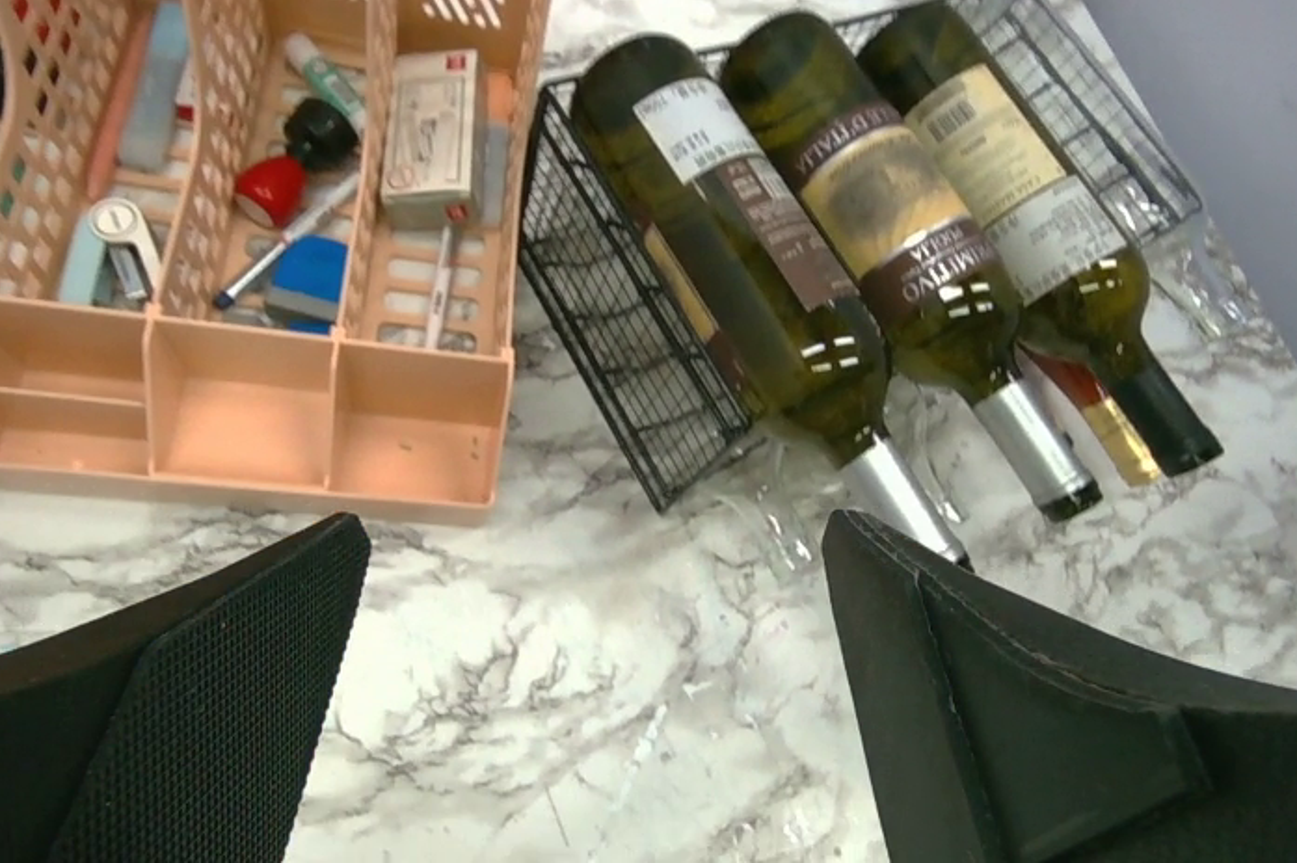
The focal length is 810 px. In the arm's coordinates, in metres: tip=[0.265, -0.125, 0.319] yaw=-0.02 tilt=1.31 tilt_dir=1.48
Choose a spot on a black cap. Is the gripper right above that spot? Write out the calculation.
Black cap: pixel (1154, 406)
Spot straight below the gripper: (459, 697)
Error right in the image ≈ 0.330 m
Error up in the image ≈ 0.135 m
Image right, in the arm's axes = (cos(yaw), sin(yaw)) = (cos(-0.02), sin(-0.02)) = (1.000, -0.020)
Image up, in the arm's axes = (-sin(yaw), cos(yaw)) = (0.020, 1.000)
Move = error right * image right + error up * image up = 0.330 * (1.000, -0.020) + 0.135 * (0.020, 1.000) = (0.333, 0.128) m
New position = tip + move = (0.265, -0.125) + (0.333, 0.128) = (0.598, 0.003) m
Distance to move = sqrt(0.333^2 + 0.128^2) = 0.357 m
Lined up (within 0.02 m)? 0.357 >= 0.02, so no
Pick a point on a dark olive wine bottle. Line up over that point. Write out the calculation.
Dark olive wine bottle: pixel (676, 155)
Spot straight below the gripper: (459, 697)
Error right in the image ≈ 0.064 m
Error up in the image ≈ 0.214 m
Image right, in the arm's axes = (cos(yaw), sin(yaw)) = (cos(-0.02), sin(-0.02)) = (1.000, -0.020)
Image up, in the arm's axes = (-sin(yaw), cos(yaw)) = (0.020, 1.000)
Move = error right * image right + error up * image up = 0.064 * (1.000, -0.020) + 0.214 * (0.020, 1.000) = (0.068, 0.213) m
New position = tip + move = (0.265, -0.125) + (0.068, 0.213) = (0.333, 0.088) m
Distance to move = sqrt(0.068^2 + 0.213^2) = 0.224 m
Lined up before the move (within 0.02 m)? 0.224 >= 0.02, so no
